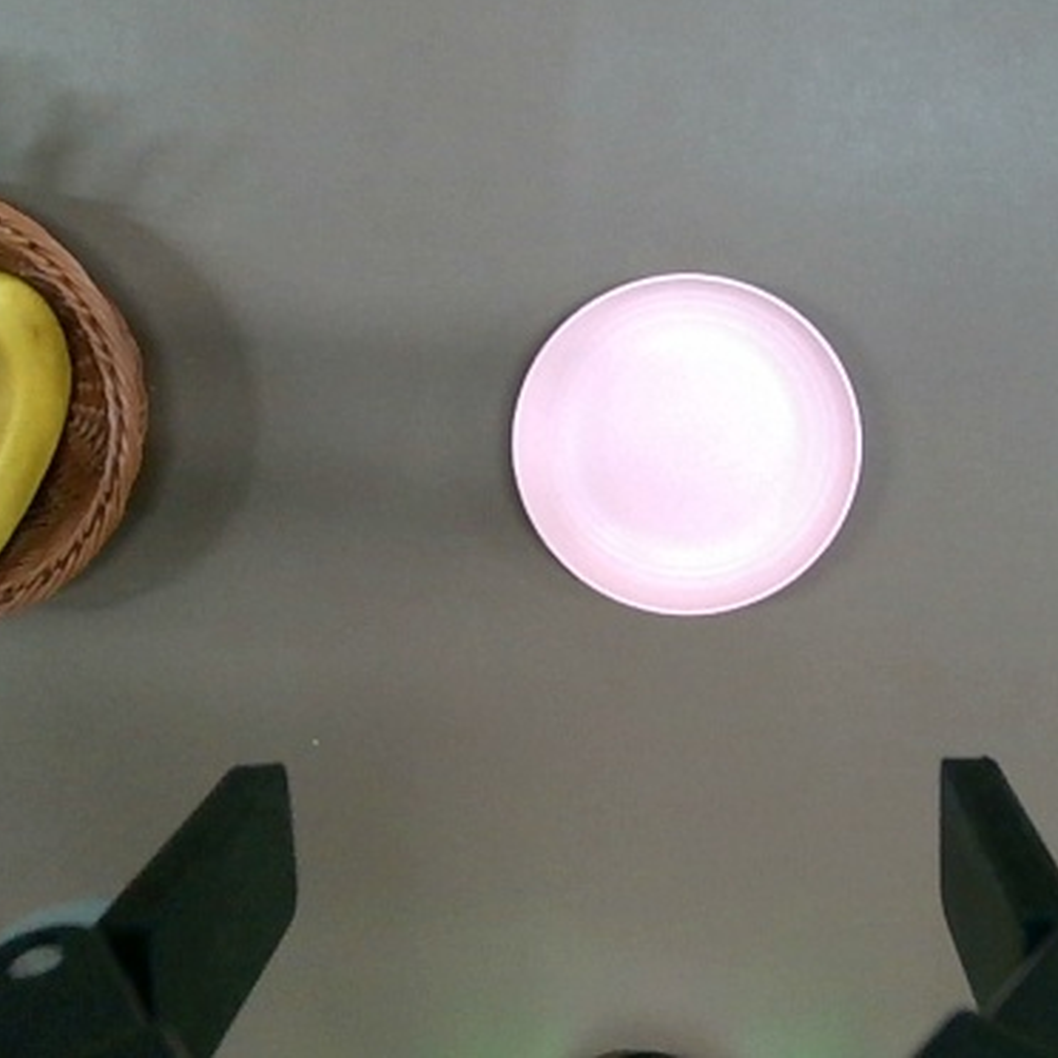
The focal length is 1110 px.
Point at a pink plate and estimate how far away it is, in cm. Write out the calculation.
Location: (686, 425)
Edge pixels: (513, 443), (860, 443)
Apparent size = 860 - 513 = 347 px
Physical size ≈ 19.7 cm
Depth = focal length · physical size / apparent size = 1110 · 19.7 / 347 = 63.0 cm
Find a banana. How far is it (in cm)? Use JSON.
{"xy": [21, 410], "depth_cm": 58.9}
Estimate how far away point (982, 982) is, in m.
0.13
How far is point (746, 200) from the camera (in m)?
0.62
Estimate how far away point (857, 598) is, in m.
0.66
